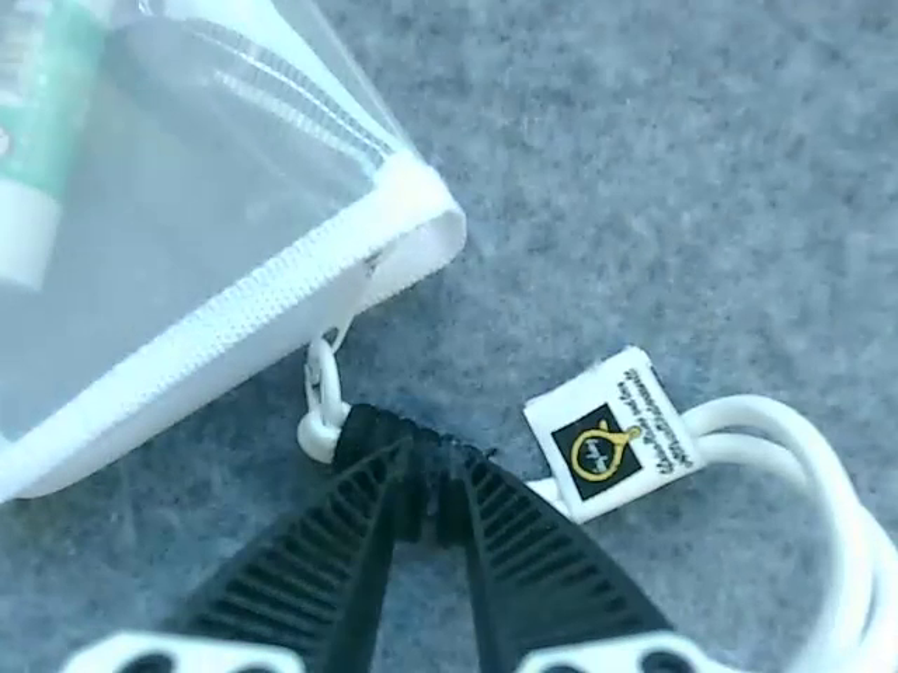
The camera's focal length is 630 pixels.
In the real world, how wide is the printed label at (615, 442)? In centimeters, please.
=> I'd put it at 3 centimeters.
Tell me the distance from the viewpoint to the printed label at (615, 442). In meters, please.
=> Roughly 0.13 meters.
